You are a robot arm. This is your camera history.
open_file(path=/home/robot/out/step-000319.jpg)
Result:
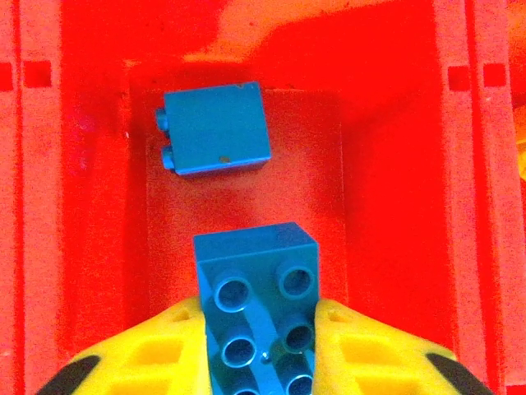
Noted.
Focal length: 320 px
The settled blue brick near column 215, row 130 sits 5.0 inches from the camera.
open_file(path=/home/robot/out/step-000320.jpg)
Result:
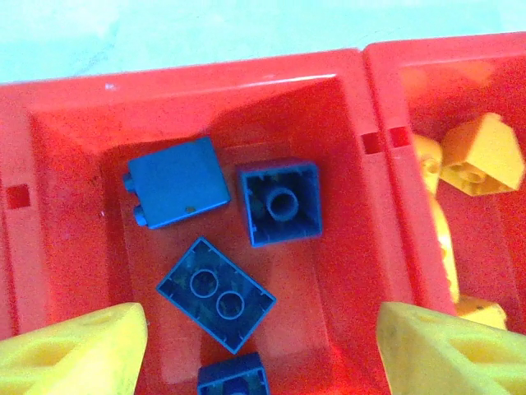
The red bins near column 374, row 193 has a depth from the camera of 4.2 inches.
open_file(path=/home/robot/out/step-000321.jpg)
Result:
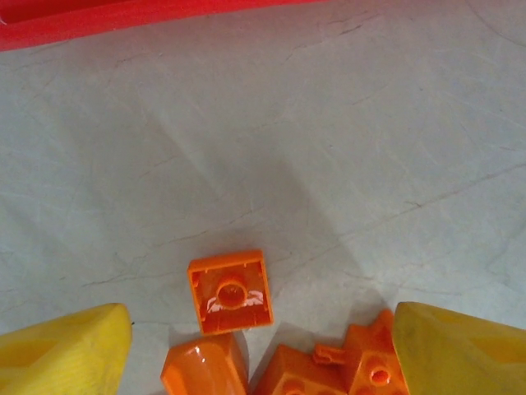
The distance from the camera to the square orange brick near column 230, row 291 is 5.4 inches.
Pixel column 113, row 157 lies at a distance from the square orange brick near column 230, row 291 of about 2.9 inches.
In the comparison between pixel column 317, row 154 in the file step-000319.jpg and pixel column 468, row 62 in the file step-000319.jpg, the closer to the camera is pixel column 468, row 62 in the file step-000319.jpg.
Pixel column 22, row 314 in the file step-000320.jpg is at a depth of 3.5 inches.
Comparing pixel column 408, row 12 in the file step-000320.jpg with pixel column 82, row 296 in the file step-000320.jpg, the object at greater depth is pixel column 408, row 12 in the file step-000320.jpg.
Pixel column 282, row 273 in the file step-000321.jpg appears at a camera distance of 5.8 inches.
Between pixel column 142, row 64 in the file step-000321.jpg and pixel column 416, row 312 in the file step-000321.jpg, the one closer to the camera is pixel column 416, row 312 in the file step-000321.jpg.
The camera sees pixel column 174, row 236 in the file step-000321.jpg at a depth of 5.6 inches.
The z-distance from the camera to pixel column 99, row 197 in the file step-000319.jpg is 4.0 inches.
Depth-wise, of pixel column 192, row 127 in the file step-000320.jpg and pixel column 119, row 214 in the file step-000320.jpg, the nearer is pixel column 192, row 127 in the file step-000320.jpg.
